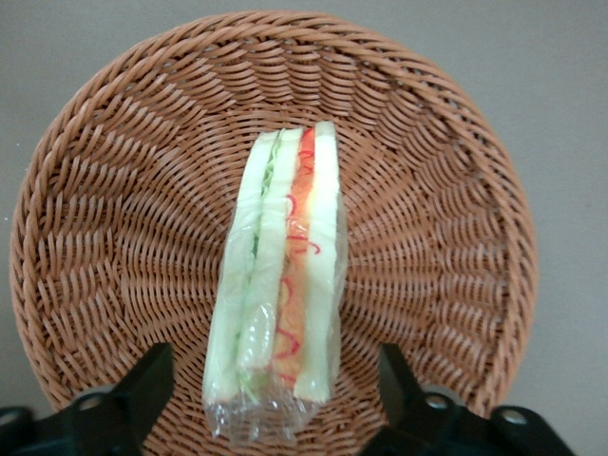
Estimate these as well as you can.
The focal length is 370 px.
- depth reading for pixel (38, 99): 24.7 cm
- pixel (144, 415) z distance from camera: 12.3 cm
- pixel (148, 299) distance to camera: 24.9 cm
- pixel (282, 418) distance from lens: 14.6 cm
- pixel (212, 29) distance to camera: 19.0 cm
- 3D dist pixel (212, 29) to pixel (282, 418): 18.9 cm
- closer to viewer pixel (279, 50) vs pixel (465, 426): pixel (465, 426)
